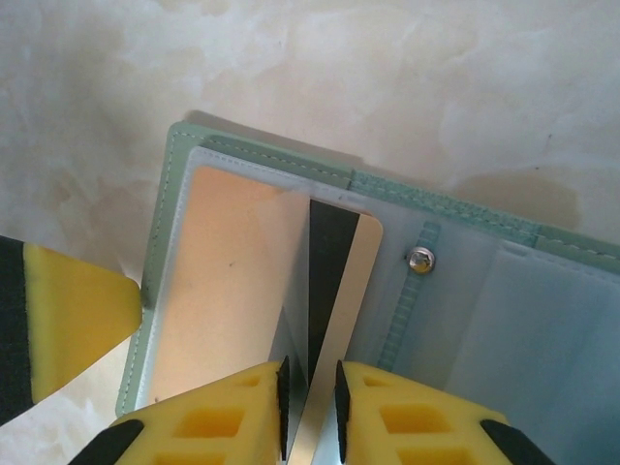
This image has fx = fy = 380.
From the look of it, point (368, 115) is 95 mm from the camera.
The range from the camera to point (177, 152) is 118 mm.
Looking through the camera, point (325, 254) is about 98 mm away.
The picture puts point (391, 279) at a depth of 94 mm.
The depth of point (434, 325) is 91 mm.
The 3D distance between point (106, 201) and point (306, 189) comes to 81 mm.
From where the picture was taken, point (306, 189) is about 100 mm away.
